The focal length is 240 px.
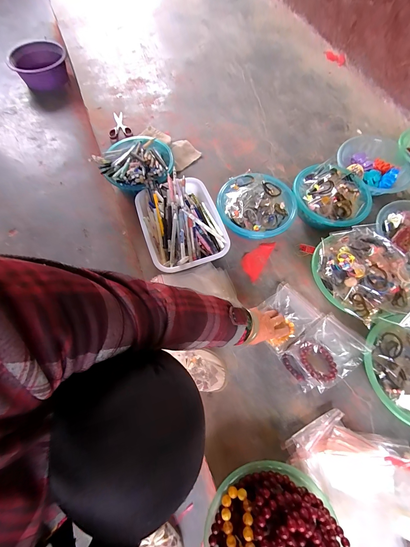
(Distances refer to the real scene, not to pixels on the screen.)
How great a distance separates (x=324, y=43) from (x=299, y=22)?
6.38 inches

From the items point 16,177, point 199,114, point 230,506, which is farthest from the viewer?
point 16,177

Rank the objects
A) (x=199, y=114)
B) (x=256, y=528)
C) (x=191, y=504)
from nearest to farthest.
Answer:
1. (x=256, y=528)
2. (x=191, y=504)
3. (x=199, y=114)

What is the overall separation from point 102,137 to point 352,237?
3.122 ft

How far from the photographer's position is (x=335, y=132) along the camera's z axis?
38.33 inches

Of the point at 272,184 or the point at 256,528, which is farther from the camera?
the point at 272,184

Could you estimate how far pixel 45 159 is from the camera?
1161mm

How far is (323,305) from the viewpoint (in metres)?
0.665

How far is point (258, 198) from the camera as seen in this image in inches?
28.57

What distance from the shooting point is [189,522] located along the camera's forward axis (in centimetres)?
61.4

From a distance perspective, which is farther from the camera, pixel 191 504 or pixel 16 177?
pixel 16 177

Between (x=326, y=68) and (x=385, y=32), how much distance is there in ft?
0.765

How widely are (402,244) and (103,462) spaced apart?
0.808 meters

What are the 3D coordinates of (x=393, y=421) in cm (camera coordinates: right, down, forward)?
(41.7, 32.9, 54.3)

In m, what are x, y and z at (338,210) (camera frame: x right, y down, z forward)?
(0.380, -0.178, 0.712)

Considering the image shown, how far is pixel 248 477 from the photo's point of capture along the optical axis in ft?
1.518

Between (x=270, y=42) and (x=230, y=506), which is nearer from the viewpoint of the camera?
(x=230, y=506)

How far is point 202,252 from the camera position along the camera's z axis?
0.668 meters

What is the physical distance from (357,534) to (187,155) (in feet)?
3.539

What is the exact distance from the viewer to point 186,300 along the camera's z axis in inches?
13.22

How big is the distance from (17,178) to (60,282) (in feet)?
4.299

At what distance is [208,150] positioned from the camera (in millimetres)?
890

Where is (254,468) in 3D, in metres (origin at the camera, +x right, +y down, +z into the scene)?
(0.096, 0.377, 0.464)
